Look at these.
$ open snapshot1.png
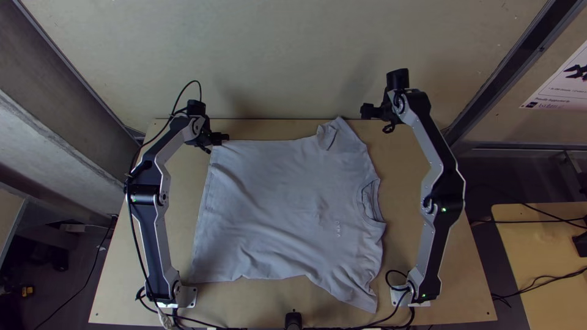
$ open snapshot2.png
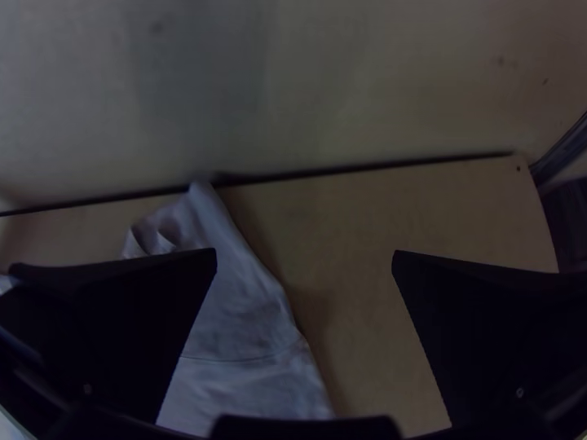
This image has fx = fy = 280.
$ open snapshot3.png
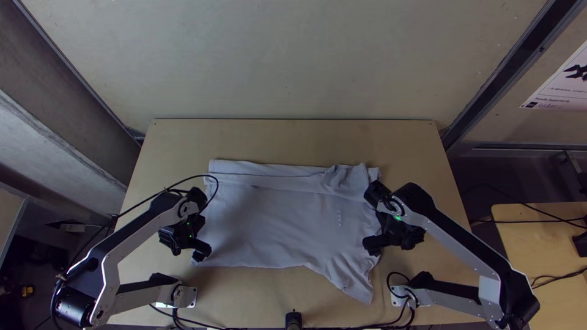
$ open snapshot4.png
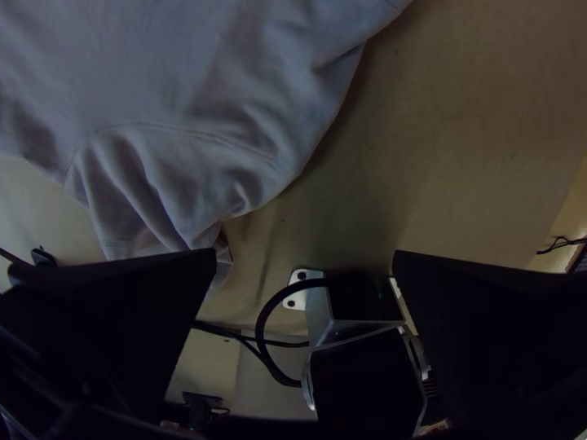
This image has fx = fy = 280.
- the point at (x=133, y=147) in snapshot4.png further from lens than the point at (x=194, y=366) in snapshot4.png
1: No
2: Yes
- 1
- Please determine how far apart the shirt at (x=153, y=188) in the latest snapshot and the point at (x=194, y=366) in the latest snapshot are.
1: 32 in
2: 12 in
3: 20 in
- 2
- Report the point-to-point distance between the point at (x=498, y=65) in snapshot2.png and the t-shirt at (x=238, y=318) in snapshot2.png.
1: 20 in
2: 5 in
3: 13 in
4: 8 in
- 3
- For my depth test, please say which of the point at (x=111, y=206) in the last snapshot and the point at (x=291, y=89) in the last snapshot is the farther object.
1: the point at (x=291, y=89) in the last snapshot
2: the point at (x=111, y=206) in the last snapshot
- 2
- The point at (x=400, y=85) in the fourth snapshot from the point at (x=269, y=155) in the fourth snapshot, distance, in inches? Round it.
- 4 in.
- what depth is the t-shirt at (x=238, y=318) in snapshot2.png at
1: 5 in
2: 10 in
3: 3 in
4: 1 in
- 2
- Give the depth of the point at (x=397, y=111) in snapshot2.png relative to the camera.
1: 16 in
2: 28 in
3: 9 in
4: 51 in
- 3
